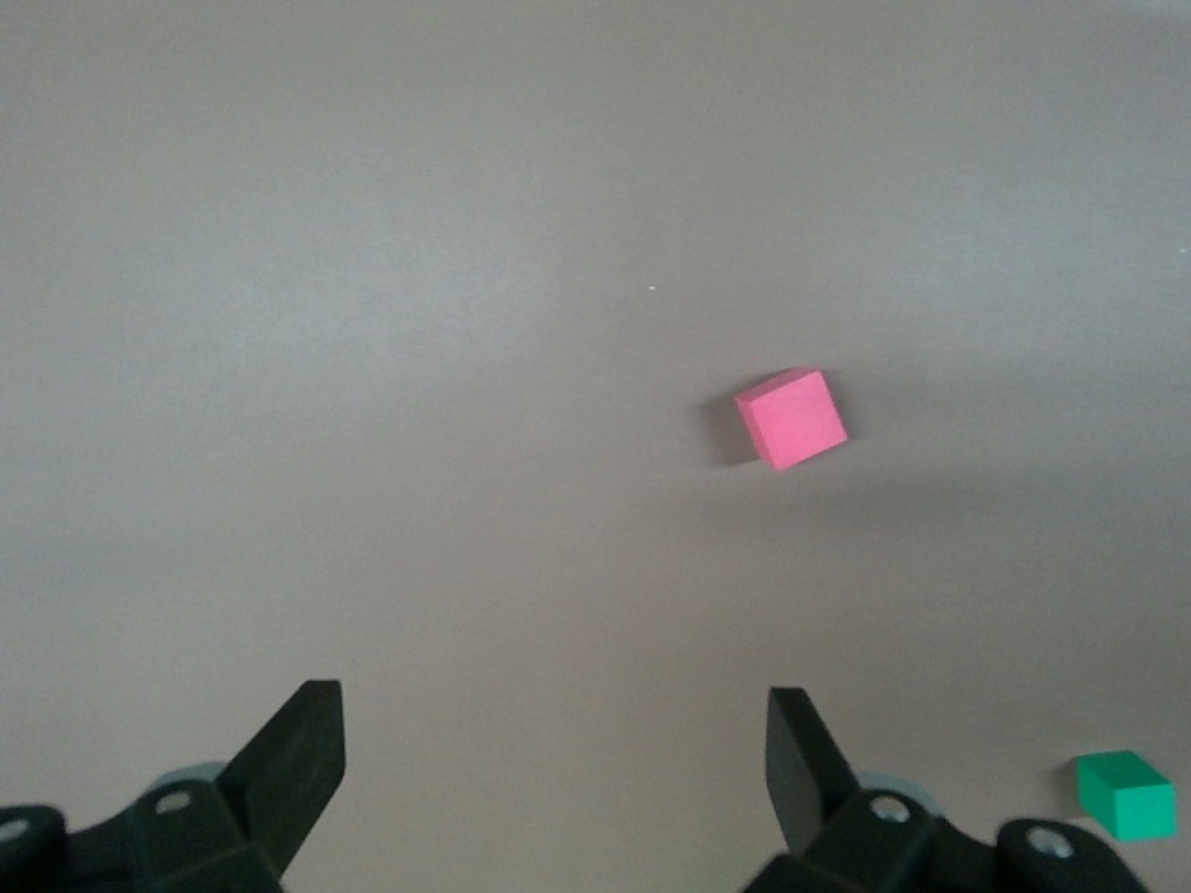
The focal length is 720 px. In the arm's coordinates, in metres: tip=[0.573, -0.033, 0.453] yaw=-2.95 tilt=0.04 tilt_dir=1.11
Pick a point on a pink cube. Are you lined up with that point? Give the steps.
Pink cube: at (791, 417)
Where the gripper would land: (601, 465)
Offset right in the picture: about 0.147 m
Offset up in the picture: about 0.043 m
Picture right, in the arm's axes = (cos(yaw), sin(yaw)) = (cos(-2.95), sin(-2.95)) = (-0.982, -0.190)
Picture up, in the arm's axes = (-sin(yaw), cos(yaw)) = (0.190, -0.982)
Move = offset right * picture right + offset up * picture up = 0.147 * (-0.982, -0.190) + 0.043 * (0.190, -0.982) = (-0.136, -0.070) m
Goal = tip + move = (0.573, -0.033) + (-0.136, -0.070) = (0.437, -0.103) m
Distance to move = sqrt((-0.136)^2 + (-0.070)^2) = 0.153 m
Lined up (within 0.02 m)? 0.153 >= 0.02, so no
